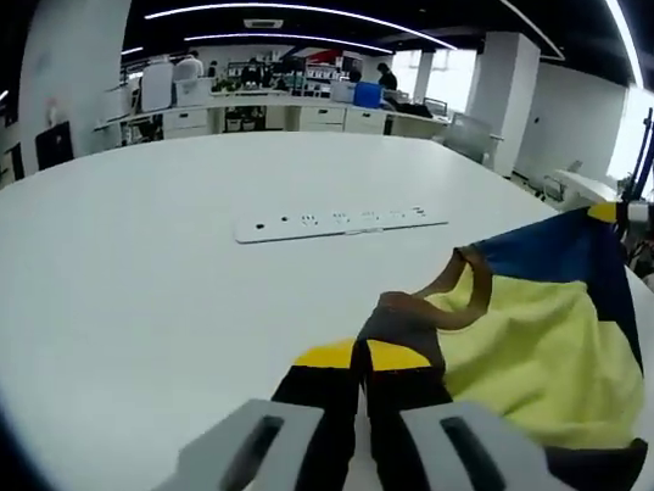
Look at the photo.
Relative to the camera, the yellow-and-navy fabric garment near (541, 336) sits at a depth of 5.8 inches.
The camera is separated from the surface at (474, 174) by 23.8 inches.
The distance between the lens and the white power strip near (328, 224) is 12.5 inches.
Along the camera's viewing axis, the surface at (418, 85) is 199.5 inches out.
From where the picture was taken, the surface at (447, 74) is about 168.1 inches away.
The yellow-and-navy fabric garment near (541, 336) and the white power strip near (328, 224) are 10.4 inches apart.
